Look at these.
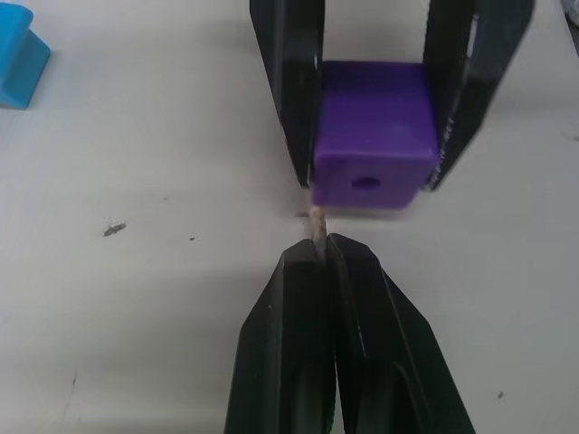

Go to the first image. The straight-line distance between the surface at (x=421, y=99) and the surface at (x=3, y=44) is 135 mm.
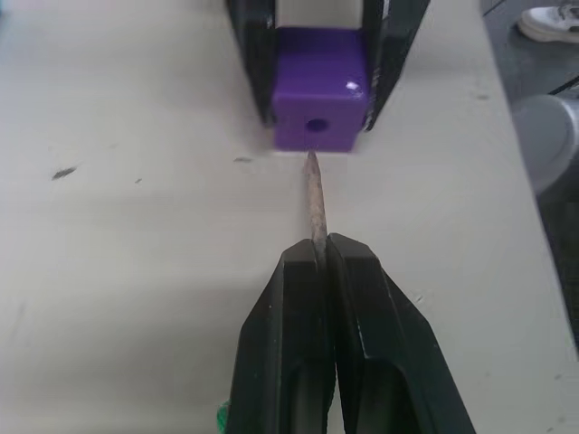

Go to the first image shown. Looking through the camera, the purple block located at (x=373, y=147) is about 78 mm away.
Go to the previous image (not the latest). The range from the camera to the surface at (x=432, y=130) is 79 mm.
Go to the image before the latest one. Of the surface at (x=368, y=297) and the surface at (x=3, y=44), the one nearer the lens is the surface at (x=368, y=297).
